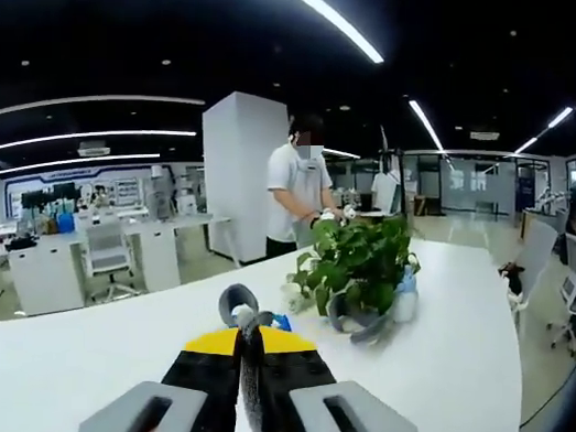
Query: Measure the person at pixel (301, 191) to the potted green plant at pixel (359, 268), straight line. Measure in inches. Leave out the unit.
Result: 40.6
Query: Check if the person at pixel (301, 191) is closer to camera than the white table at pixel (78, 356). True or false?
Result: False.
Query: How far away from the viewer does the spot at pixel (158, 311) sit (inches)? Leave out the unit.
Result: 25.1
